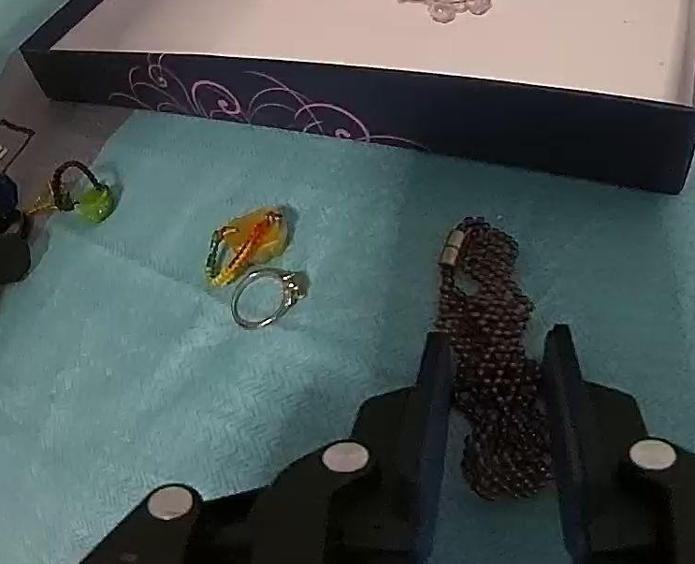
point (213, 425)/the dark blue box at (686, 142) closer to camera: dark blue box at (686, 142)
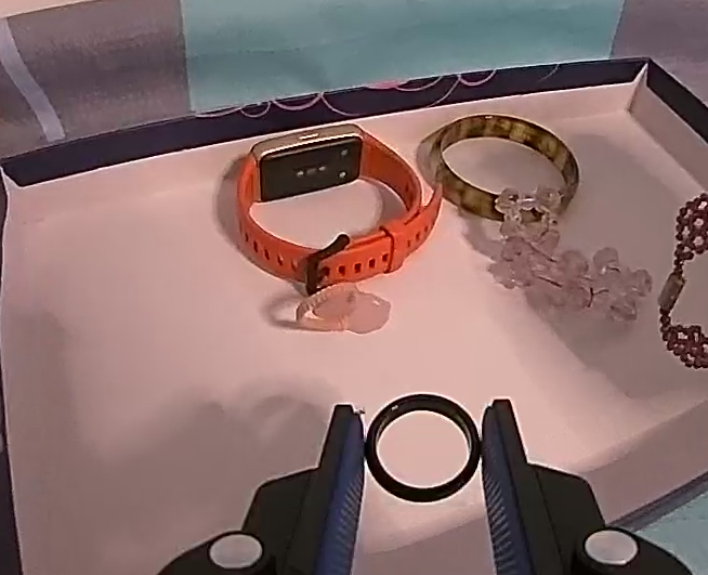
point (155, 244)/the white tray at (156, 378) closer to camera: white tray at (156, 378)
